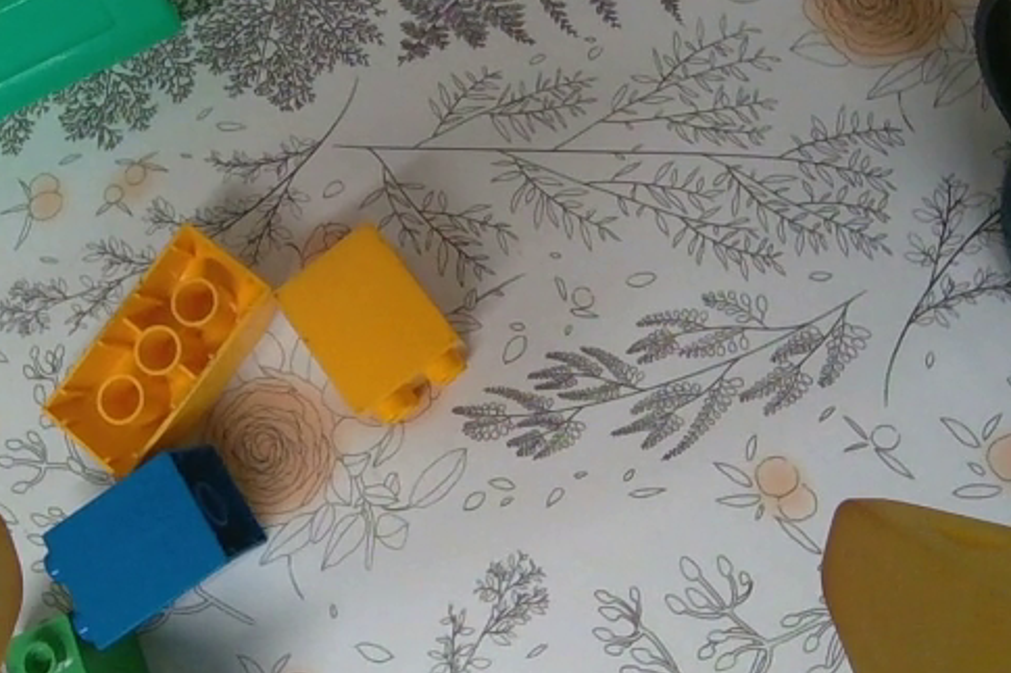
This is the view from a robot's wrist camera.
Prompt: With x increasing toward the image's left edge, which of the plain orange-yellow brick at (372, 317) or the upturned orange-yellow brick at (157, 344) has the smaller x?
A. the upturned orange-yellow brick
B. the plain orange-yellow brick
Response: B

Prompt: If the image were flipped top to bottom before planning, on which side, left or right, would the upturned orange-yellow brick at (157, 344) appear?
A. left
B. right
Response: A

